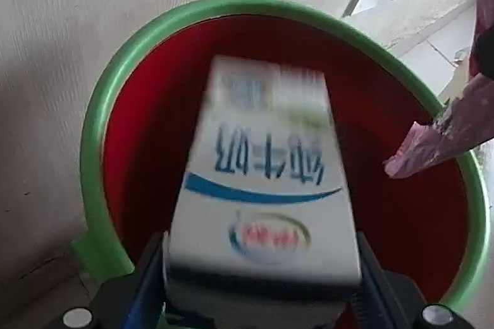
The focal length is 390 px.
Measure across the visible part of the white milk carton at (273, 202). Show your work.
Actual span ≈ 4.8 cm
Edge pixels: (182, 188), (352, 215)
Span in pixels = √((352 − 182)² + (215 − 188)²) = 172 px
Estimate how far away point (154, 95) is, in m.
0.259
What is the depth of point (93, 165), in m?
0.174
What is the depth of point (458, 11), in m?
1.328
